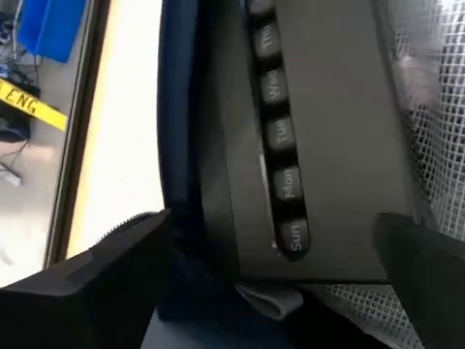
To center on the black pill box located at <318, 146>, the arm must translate right.
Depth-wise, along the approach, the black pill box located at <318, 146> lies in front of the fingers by 23 mm.
